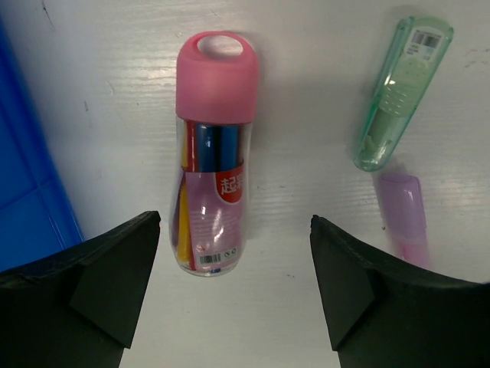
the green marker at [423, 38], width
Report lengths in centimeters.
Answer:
2.6
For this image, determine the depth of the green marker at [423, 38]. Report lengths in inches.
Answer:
5.9
